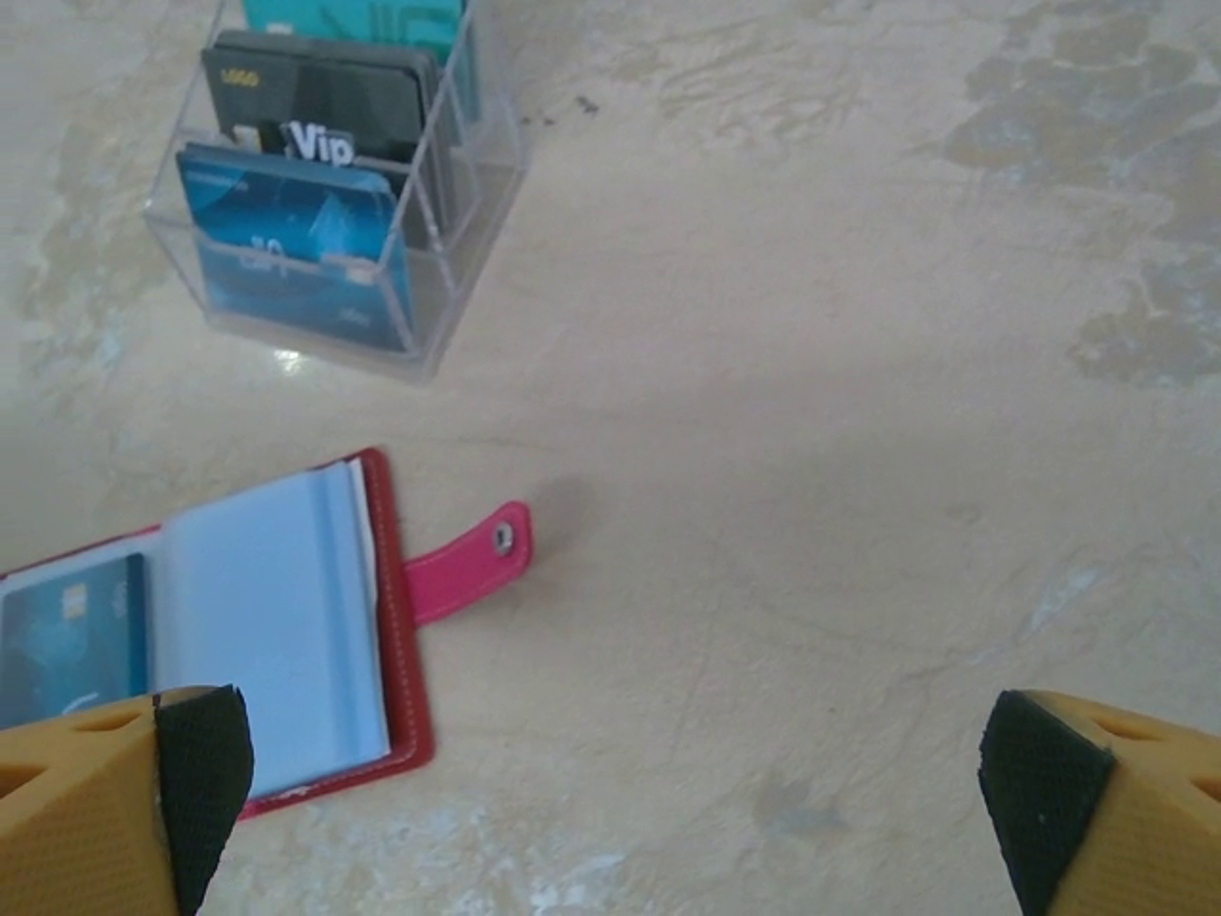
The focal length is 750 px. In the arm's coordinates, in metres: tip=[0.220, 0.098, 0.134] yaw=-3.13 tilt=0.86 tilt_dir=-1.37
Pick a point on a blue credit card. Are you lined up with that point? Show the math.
Blue credit card: at (319, 214)
Going straight down, the gripper lands at: (712, 738)
Error right in the image ≈ -0.115 m
Error up in the image ≈ 0.159 m
Image right, in the arm's axes = (cos(yaw), sin(yaw)) = (cos(-3.13), sin(-3.13)) = (-1.000, -0.012)
Image up, in the arm's axes = (-sin(yaw), cos(yaw)) = (0.012, -1.000)
Move = error right * image right + error up * image up = -0.115 * (-1.000, -0.012) + 0.159 * (0.012, -1.000) = (0.117, -0.158) m
New position = tip + move = (0.220, 0.098) + (0.117, -0.158) = (0.337, -0.060) m
Length of the move = sqrt(0.117^2 + (-0.158)^2) = 0.197 m
Lined up (within 0.02 m)? 0.197 >= 0.02, so no
